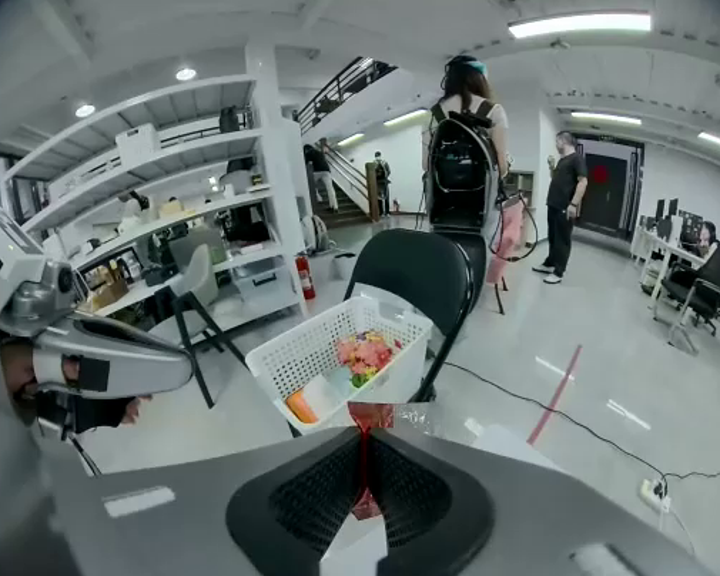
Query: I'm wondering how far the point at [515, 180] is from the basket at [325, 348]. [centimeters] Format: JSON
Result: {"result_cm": 412.0}
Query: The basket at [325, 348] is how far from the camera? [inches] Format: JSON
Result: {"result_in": 22.3}
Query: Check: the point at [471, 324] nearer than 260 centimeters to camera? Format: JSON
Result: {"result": true}
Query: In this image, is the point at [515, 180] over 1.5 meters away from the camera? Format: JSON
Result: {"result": true}
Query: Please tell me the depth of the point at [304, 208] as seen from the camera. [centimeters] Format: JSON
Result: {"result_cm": 386.7}
